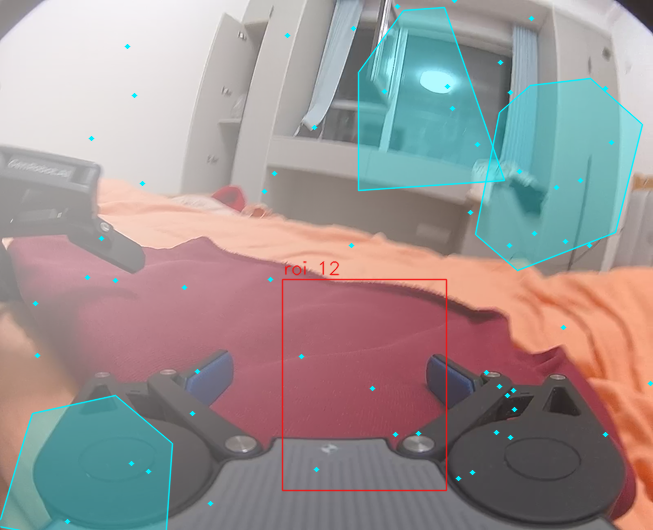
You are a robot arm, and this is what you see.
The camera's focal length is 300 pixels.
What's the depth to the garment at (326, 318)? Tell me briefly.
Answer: Roughly 0.23 metres from the viewpoint.
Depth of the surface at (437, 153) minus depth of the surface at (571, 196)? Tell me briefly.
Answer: About 0.99 metres.
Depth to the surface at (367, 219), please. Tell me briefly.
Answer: Looks like 2.37 metres.
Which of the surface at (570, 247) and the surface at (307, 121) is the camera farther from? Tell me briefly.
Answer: The farther one is the surface at (307, 121).
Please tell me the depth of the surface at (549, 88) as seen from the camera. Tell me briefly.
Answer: Looks like 1.40 metres.
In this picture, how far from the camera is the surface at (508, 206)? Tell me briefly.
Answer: About 1.55 metres.
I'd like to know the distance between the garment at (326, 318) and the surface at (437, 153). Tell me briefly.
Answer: About 2.64 metres apart.
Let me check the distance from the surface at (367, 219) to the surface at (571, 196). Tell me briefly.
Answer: Looks like 1.55 metres.
